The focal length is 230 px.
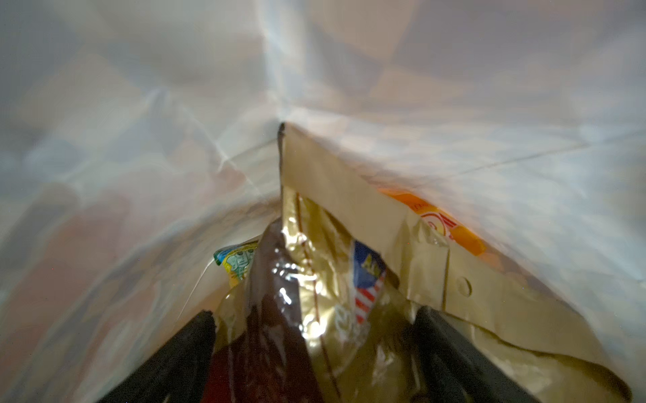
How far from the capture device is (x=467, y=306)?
0.308 feet

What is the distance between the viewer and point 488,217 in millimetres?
121

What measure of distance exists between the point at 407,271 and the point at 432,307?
0.054 ft

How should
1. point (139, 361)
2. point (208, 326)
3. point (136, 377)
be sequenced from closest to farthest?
1. point (136, 377)
2. point (208, 326)
3. point (139, 361)

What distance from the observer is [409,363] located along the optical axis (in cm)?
7.9

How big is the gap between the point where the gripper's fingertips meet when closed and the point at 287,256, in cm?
4.2

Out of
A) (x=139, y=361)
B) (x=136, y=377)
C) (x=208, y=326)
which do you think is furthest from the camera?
(x=139, y=361)

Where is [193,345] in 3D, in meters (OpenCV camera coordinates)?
(-0.042, 0.051, 0.079)

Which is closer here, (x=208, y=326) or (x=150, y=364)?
(x=150, y=364)

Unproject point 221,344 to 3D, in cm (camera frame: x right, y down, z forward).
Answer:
(-4.0, 6.3, 9.9)

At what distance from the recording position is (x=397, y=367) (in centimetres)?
7.6

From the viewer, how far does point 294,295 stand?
2.63 inches

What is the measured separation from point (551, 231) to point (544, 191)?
26mm

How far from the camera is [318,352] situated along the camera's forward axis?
0.066 meters

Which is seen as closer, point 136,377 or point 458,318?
point 136,377

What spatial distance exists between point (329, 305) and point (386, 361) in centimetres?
2.9

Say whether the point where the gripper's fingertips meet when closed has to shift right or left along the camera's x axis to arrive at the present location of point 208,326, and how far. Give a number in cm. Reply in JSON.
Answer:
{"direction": "left", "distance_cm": 4.1}

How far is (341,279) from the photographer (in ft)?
0.229

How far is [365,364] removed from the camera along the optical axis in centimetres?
7.1

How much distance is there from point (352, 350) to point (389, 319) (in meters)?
0.017

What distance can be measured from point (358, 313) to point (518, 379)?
75mm

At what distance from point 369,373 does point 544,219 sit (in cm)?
9.7

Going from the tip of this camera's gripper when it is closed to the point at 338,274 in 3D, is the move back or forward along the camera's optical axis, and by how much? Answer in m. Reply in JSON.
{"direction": "back", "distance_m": 0.025}

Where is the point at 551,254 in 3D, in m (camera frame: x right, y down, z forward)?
(0.116, 0.029, 0.110)

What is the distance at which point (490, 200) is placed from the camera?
0.110m

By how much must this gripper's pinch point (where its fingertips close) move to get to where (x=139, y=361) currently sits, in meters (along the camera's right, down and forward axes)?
(-0.105, 0.047, 0.043)

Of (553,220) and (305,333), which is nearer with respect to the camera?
(305,333)
